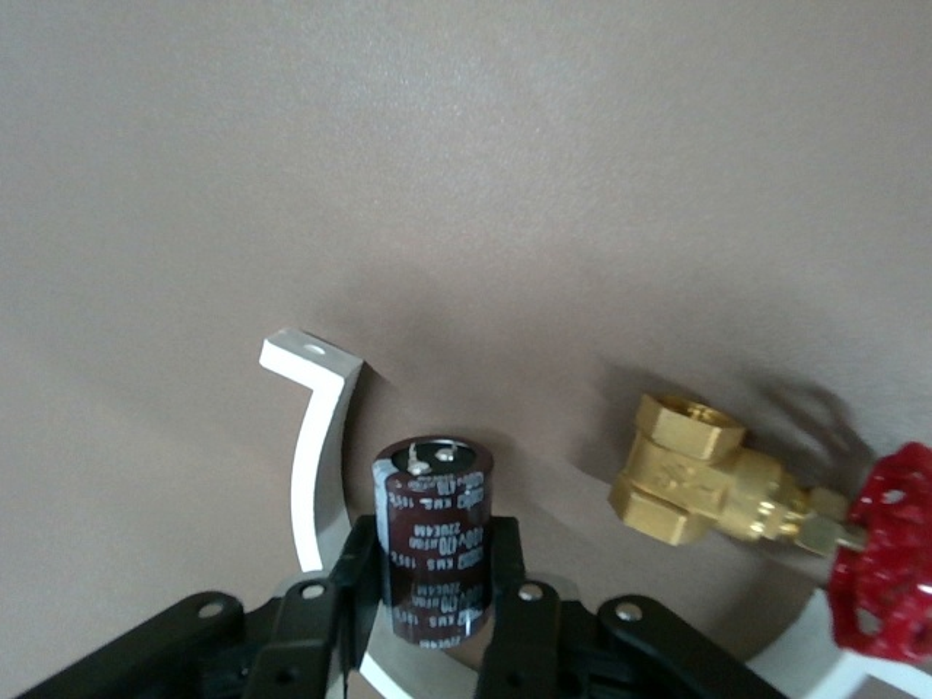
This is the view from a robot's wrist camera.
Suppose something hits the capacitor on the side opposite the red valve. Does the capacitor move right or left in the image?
Right
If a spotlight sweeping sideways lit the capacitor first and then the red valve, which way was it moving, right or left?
Right
